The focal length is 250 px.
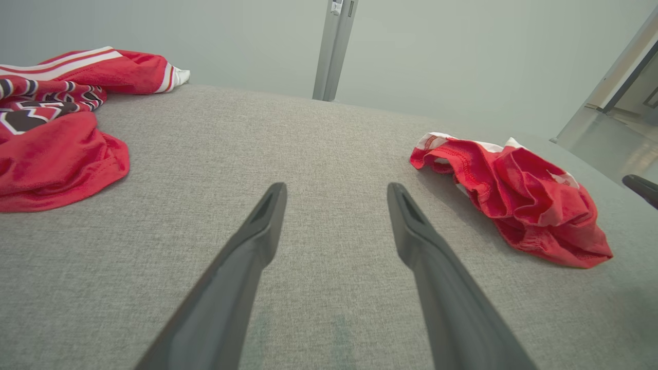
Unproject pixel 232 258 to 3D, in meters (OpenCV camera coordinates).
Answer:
(-0.027, 0.022, 0.068)

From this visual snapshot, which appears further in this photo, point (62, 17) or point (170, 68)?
point (62, 17)

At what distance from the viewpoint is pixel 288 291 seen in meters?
0.159

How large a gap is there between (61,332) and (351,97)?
0.758 meters

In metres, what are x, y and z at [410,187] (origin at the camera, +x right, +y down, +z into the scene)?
(0.085, 0.011, 0.262)

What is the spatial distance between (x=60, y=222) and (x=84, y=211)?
1.4 cm

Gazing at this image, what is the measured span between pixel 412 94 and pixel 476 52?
0.216 meters

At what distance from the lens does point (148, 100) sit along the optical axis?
29.8 centimetres

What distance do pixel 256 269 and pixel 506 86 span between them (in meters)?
1.024

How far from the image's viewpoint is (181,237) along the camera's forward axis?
0.170 m

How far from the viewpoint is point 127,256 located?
0.503 feet

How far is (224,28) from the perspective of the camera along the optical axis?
59.3 centimetres

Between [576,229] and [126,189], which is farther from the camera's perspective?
[576,229]

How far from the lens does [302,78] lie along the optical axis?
0.698 m

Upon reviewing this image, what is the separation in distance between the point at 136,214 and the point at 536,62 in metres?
1.081

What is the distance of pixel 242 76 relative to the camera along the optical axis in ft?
2.197

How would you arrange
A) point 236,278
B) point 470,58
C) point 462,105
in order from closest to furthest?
point 236,278 → point 470,58 → point 462,105

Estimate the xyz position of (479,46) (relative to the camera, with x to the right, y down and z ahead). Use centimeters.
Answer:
(44.3, -38.4, 72.1)

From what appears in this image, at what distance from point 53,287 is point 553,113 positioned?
132.0 cm

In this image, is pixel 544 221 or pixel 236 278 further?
pixel 544 221

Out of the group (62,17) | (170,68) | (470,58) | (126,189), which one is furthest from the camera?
(470,58)

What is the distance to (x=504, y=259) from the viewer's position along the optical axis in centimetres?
21.5

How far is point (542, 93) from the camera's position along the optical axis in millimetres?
860
